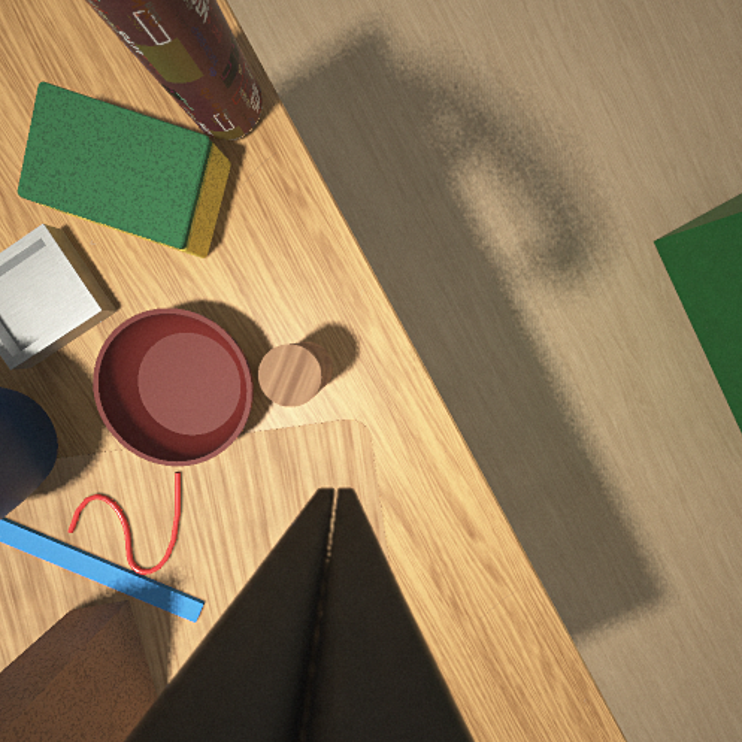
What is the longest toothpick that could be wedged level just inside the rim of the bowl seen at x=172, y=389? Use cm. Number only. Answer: 10.6
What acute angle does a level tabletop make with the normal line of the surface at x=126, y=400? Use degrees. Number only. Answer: 37
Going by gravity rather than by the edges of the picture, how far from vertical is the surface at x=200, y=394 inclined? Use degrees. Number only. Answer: 90
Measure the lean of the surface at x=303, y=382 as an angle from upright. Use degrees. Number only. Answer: 90
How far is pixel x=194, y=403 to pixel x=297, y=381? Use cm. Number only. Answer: 10.8
